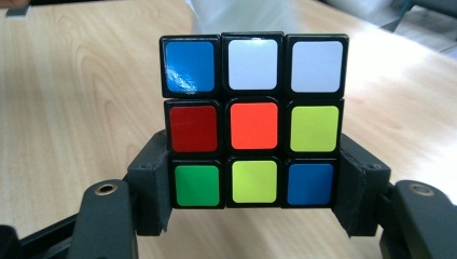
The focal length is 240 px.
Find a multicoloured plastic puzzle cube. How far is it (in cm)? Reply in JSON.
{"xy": [252, 83], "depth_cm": 7.5}
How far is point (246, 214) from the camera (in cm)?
14.6
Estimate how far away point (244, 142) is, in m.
0.08
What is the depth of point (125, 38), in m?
0.30
